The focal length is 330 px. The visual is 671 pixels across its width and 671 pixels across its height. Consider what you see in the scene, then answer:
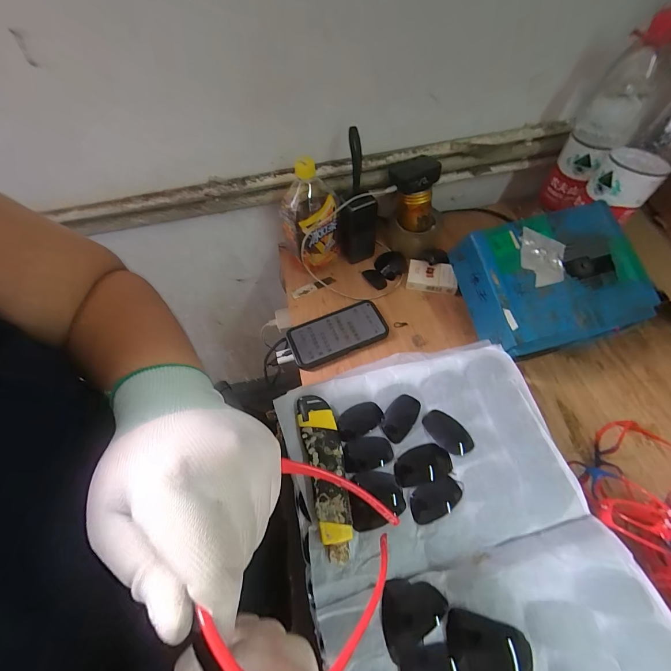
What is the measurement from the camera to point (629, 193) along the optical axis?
1.654 feet

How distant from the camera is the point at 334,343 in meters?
0.547

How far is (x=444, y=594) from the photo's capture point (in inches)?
11.37

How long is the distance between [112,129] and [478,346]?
0.627m

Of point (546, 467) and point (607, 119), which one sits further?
point (607, 119)

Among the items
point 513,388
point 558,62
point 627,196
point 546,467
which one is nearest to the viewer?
point 546,467

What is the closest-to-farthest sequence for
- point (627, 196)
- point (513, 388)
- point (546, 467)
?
1. point (546, 467)
2. point (513, 388)
3. point (627, 196)

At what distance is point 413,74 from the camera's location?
1.467 feet

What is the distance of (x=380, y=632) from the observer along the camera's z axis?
278mm

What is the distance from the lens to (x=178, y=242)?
2.174 feet

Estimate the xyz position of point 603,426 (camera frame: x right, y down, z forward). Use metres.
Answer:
(0.384, 0.131, 0.466)

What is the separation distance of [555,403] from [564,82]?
0.543m

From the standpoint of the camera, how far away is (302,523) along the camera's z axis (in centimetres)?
32.6

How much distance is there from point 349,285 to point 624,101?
523 mm

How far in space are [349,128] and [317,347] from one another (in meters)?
0.350

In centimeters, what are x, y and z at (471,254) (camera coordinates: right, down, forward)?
(20.5, -12.2, 49.1)

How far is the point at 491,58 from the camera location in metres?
0.475

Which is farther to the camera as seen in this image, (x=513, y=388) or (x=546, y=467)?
(x=513, y=388)

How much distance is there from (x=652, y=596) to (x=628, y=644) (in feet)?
0.146

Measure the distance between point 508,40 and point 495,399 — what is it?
495 millimetres

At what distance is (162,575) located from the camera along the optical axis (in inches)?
5.22

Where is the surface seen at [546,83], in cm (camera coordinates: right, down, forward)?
(40.7, -48.6, 62.7)
